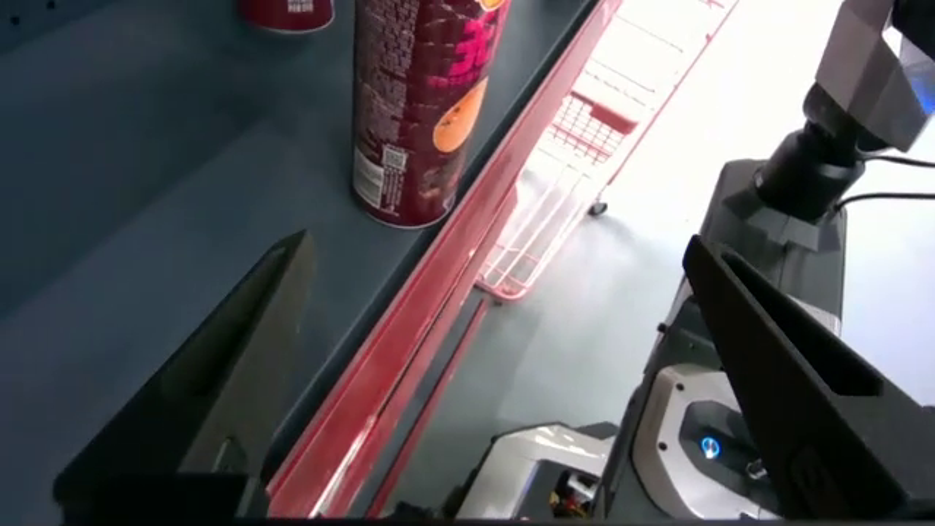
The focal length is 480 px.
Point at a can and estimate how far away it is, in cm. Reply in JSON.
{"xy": [427, 41], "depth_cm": 20.3}
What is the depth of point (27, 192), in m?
0.253
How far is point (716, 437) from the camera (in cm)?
41.2
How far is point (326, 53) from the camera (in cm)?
35.8
